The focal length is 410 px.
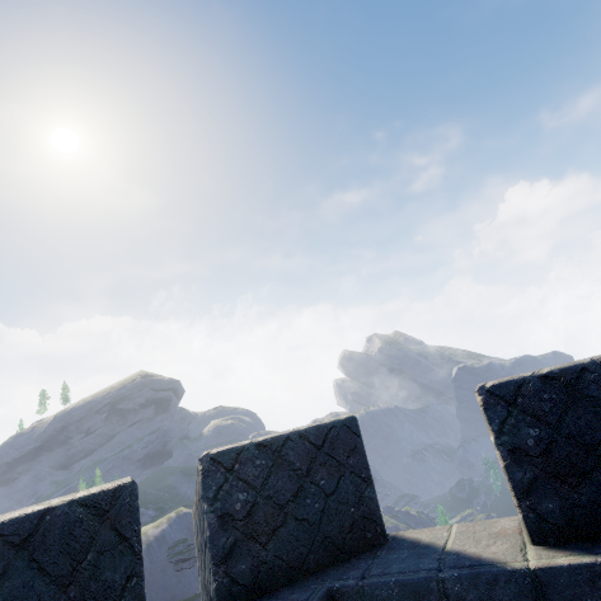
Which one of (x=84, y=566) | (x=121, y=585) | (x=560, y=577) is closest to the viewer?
(x=84, y=566)

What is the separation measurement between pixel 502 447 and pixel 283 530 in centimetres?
169

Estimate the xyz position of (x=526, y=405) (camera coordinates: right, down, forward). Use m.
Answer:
(1.52, 0.69, 2.78)

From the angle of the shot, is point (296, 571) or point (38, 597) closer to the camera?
point (38, 597)

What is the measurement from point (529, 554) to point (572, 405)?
0.93 metres

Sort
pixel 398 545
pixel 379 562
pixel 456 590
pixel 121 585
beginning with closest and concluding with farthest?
pixel 121 585 < pixel 456 590 < pixel 379 562 < pixel 398 545

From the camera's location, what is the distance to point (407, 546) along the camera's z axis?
324cm

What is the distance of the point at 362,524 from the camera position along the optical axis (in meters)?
3.42

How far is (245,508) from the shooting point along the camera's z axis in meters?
3.18

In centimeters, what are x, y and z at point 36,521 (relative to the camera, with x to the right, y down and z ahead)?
(-101, 83, 168)

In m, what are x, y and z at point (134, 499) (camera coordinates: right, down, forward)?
(-0.80, 0.94, 2.09)

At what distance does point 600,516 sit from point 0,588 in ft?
9.91

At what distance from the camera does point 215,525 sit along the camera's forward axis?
309 cm

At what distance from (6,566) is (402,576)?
2.23 m

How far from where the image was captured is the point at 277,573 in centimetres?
312

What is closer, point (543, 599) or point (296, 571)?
point (543, 599)

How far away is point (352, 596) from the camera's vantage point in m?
2.84

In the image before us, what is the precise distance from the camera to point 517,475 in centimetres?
276

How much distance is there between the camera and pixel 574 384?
267cm

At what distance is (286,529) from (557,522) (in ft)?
5.96

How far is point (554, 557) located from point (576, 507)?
1.08 feet

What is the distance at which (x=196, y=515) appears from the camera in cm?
373

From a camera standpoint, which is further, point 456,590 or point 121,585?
point 456,590
